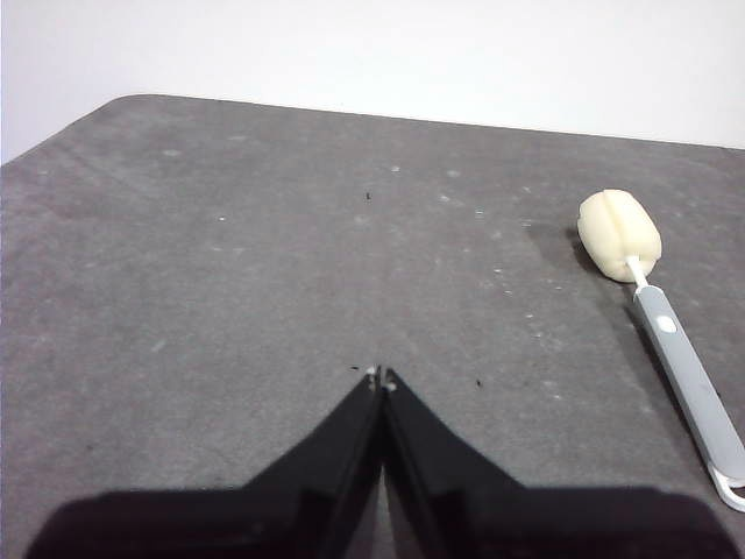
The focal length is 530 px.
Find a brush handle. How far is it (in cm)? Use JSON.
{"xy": [719, 445], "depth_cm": 27.0}
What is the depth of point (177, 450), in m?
0.248
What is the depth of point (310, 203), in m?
0.485
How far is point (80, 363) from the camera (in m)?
0.289
